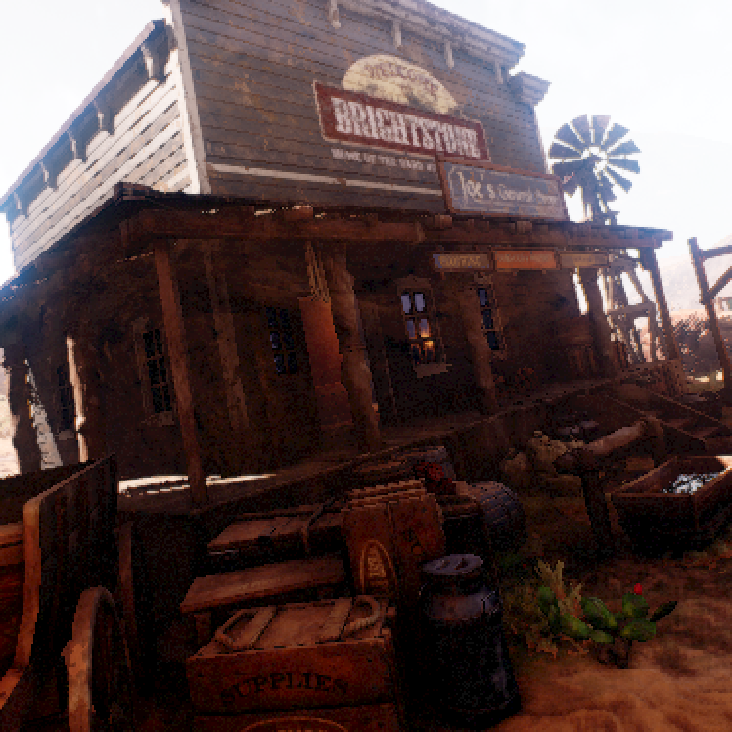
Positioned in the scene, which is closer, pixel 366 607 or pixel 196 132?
pixel 366 607

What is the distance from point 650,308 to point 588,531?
14.6 m

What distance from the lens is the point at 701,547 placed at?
531 centimetres

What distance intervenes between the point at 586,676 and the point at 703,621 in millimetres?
1011

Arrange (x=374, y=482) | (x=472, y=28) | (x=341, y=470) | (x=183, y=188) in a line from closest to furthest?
1. (x=374, y=482)
2. (x=341, y=470)
3. (x=183, y=188)
4. (x=472, y=28)

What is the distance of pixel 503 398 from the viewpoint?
11294 mm

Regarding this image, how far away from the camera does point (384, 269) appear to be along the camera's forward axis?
415 inches

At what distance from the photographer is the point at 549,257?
1049cm

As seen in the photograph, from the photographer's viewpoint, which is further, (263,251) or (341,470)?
(263,251)

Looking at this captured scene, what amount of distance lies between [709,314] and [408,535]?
1120 centimetres

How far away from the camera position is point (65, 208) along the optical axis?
445 inches

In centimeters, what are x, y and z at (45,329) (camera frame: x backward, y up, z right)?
(-1259, 80, -671)

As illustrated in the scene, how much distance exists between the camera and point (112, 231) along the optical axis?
5697 mm

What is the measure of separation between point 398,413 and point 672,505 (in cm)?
529

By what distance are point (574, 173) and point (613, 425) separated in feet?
43.4

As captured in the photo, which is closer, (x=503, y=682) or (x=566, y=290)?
(x=503, y=682)

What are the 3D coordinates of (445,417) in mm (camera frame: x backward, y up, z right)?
(-9605, -720, 1150)

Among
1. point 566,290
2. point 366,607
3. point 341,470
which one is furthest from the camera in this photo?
point 566,290

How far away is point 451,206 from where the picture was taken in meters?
8.63

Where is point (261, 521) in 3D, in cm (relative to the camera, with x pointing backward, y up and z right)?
(-536, -128, -90)

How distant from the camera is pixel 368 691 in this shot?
129 inches

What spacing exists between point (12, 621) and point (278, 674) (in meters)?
1.36

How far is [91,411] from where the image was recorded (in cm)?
719
